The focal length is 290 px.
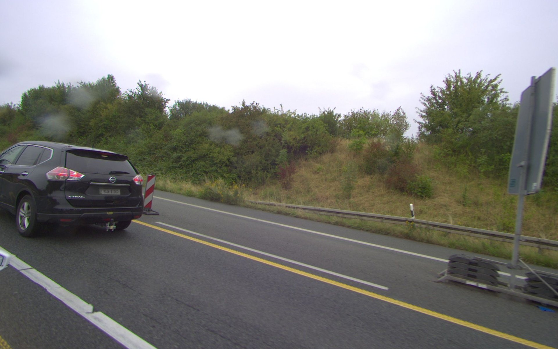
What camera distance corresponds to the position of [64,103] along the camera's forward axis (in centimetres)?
4706

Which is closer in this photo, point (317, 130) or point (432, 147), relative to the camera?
point (432, 147)

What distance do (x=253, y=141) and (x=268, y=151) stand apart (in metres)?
1.72

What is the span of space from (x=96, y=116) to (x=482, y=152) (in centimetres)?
4114

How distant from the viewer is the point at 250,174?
20.8 m

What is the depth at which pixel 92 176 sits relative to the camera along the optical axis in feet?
15.3

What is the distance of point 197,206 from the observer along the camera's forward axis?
12.3 m

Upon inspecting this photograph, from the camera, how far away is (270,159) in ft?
69.6

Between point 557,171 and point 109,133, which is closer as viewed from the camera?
point 557,171

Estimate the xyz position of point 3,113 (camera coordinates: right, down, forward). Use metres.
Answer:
(-55.61, -13.18, 57.51)

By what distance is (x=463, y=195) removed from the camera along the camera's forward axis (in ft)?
48.6

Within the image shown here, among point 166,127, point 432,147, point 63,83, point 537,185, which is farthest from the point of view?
point 63,83

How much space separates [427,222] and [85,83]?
4864 cm

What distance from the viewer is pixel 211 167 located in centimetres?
2258

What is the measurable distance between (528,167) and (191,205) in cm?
1119

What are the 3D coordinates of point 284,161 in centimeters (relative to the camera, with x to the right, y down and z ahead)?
(26, -137, 1921)

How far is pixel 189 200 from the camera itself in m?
14.7

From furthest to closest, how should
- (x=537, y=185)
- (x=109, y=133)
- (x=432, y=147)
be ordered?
1. (x=109, y=133)
2. (x=432, y=147)
3. (x=537, y=185)

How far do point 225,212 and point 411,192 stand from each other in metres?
10.8

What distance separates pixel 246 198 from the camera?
15.7 meters

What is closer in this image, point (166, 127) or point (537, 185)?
point (537, 185)

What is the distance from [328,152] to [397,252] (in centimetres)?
1588

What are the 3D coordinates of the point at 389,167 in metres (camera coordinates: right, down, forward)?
(6.47, -0.83, 17.04)
